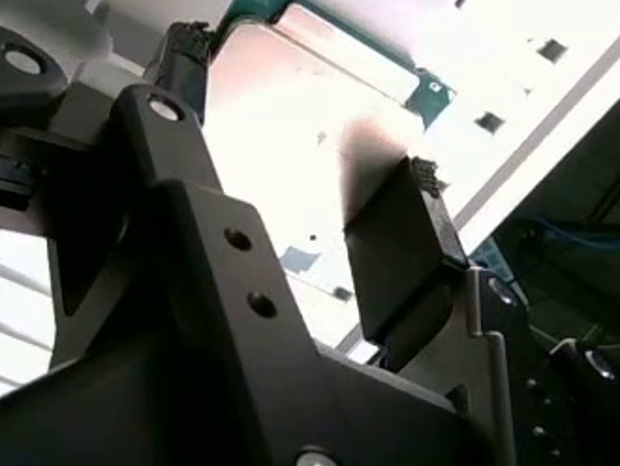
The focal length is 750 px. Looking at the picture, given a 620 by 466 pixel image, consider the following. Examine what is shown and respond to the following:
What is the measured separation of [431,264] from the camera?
13.8 centimetres

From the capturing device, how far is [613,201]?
1362mm

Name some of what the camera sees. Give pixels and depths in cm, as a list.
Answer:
- cpu (327, 53): 14.2 cm

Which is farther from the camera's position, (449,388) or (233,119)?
(233,119)

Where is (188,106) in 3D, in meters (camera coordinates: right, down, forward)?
(-0.019, -0.020, 0.116)

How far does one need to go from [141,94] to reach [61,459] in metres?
0.06

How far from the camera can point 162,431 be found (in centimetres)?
7.3

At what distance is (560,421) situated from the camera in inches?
3.99

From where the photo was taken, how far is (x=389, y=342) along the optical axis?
140 mm

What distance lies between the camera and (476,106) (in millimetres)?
348

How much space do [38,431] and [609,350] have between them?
5.401 feet

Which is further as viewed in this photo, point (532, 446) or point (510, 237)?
point (510, 237)

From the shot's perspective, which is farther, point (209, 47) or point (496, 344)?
point (209, 47)

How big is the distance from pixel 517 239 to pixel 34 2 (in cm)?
131.6

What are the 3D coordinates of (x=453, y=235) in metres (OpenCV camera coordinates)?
(0.027, 0.001, 0.146)

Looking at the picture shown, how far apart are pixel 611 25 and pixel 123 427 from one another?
31.5cm

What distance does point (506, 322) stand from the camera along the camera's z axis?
120 mm

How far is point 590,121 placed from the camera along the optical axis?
0.35 meters
